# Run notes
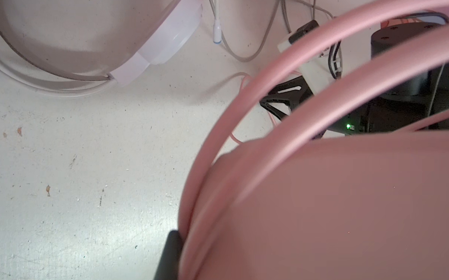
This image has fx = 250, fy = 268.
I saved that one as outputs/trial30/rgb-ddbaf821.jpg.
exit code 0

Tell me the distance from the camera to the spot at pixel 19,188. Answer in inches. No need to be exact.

Looks like 9 inches.

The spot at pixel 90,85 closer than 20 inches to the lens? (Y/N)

Y

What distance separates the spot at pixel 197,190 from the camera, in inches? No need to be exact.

Looks like 3 inches.

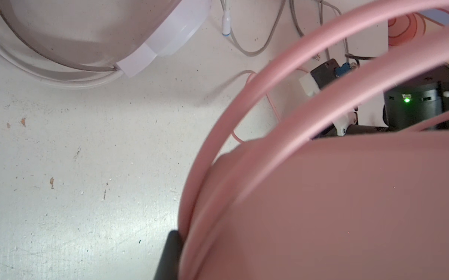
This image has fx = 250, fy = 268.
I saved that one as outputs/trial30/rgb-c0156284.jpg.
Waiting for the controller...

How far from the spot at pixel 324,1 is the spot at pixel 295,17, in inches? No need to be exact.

~4 inches

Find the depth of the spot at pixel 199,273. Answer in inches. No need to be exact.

It's about 3 inches away.

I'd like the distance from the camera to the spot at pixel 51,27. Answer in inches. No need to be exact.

It's roughly 9 inches from the lens.

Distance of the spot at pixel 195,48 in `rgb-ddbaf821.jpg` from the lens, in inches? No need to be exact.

I'd estimate 14 inches.

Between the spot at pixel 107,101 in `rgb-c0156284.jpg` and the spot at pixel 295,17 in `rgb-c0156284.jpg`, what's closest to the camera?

That's the spot at pixel 107,101 in `rgb-c0156284.jpg`.

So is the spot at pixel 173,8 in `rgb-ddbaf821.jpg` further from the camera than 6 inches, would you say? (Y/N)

Y

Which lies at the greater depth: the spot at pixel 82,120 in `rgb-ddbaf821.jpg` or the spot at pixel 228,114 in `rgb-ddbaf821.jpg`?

The spot at pixel 82,120 in `rgb-ddbaf821.jpg`, it's more distant.

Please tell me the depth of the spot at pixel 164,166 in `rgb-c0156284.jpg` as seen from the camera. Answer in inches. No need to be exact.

I'd say 13 inches.

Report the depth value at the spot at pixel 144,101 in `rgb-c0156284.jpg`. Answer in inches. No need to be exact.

About 12 inches.

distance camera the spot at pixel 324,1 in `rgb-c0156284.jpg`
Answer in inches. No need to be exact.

About 20 inches from the camera.

